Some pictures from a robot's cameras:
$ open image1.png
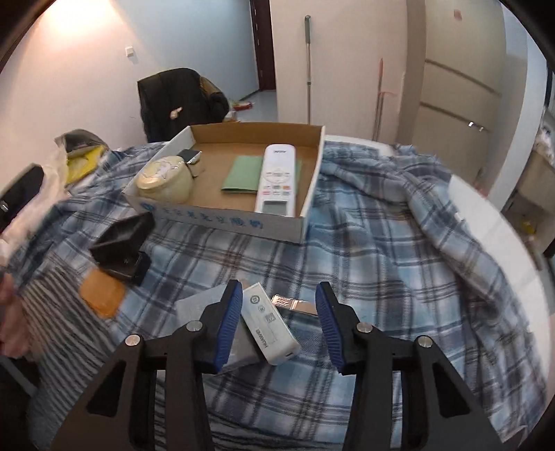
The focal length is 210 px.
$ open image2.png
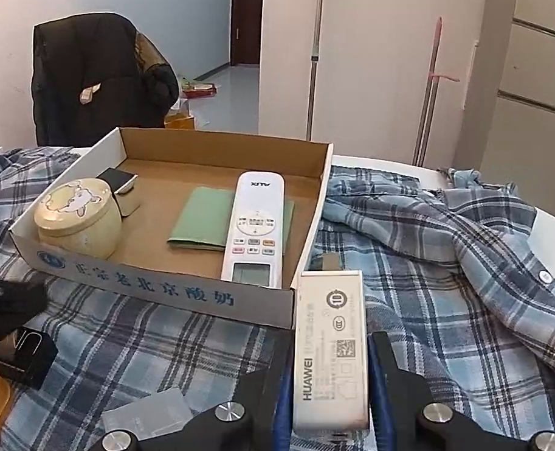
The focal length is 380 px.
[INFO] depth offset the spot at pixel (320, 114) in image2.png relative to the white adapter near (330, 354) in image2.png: 62.0 inches
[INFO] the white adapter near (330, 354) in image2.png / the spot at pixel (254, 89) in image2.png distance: 137.8 inches
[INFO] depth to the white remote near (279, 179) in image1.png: 9.5 inches
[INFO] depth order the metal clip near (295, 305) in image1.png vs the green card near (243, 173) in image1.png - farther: the green card
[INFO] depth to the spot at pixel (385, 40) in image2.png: 55.3 inches
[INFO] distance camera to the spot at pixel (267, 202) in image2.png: 11.9 inches
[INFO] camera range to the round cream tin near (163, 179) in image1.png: 8.7 inches
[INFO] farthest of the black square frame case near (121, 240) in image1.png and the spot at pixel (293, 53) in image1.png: the spot at pixel (293, 53) in image1.png
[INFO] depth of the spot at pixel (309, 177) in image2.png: 14.4 inches
